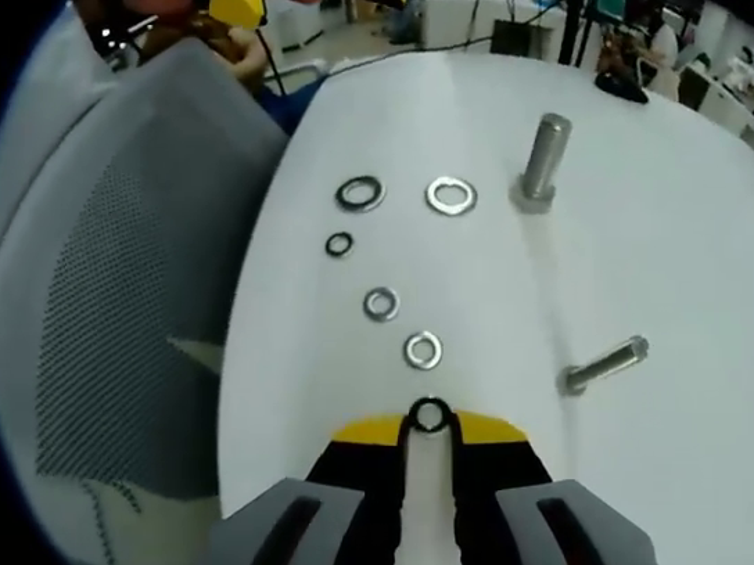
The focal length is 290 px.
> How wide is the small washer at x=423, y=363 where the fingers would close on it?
1.9 cm
